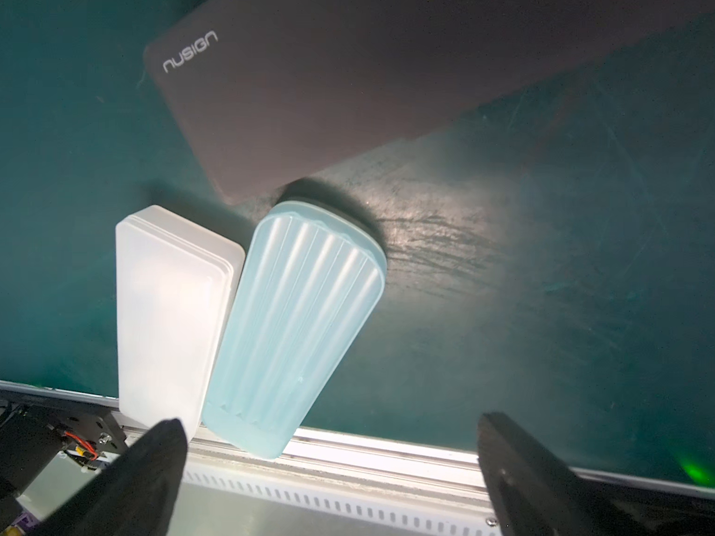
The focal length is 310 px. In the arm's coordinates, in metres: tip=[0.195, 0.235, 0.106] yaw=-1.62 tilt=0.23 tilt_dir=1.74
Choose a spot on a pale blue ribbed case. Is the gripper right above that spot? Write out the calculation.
Pale blue ribbed case: at (312, 282)
Where the gripper would land: (362, 290)
Error right in the picture ~ -0.027 m
Error up in the picture ~ 0.000 m
Picture right, in the arm's axes = (cos(yaw), sin(yaw)) = (cos(-1.62), sin(-1.62)) = (-0.049, -0.999)
Picture up, in the arm's axes = (-sin(yaw), cos(yaw)) = (0.999, -0.049)
Move = error right * picture right + error up * picture up = -0.027 * (-0.049, -0.999) + 0.000 * (0.999, -0.049) = (0.001, 0.027) m
Target = tip + move = (0.195, 0.235) + (0.001, 0.027) = (0.196, 0.262) m
Length of the move = sqrt(0.001**2 + 0.027**2) = 0.027 m
Lined up (within 0.02 m)? 0.027 >= 0.02, so no
